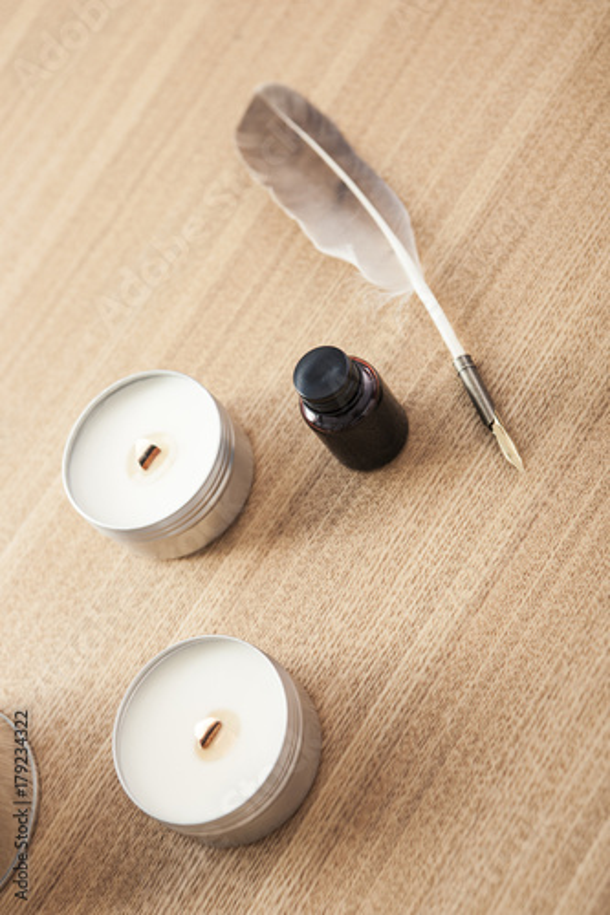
Looking at this photo, what's the depth of the feather quill pen? Measure in centimeters. Answer in JSON.
=> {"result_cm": 54.3}
How far into the scene is the candle in metal tin at <217, 742>, counting from the camera? Measure in centimeters. Answer in JSON.
=> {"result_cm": 45.2}
Find the distance between the dark glass ink bottle at <350, 409> and the camera. Measure in centimeters. Answer in JSON.
=> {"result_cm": 46.2}
Is it the case that the black bottle cap lies farther from the camera than pixel <522, 97>? Answer in JSON.
=> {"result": false}
Does the gap between the lens and the silver metal tin at <277, 780> exceed 21 cm? Answer in JSON.
=> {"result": true}
Pixel <37, 355> or pixel <442, 623>, farther from camera? Answer in JSON.
=> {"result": "pixel <37, 355>"}
How far back from the lens is the quill nib at <486, 409>? Measure in centimeters. Answer in JSON.
=> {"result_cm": 48.7}
